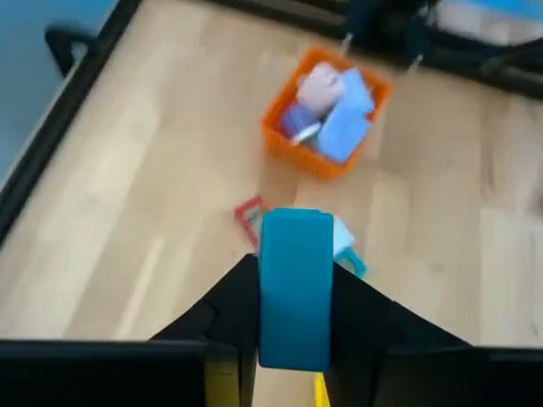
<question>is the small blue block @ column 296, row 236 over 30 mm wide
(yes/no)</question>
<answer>no</answer>
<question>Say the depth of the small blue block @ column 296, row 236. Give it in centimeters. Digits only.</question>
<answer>8.4</answer>
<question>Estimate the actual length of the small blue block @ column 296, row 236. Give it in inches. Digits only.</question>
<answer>1.4</answer>
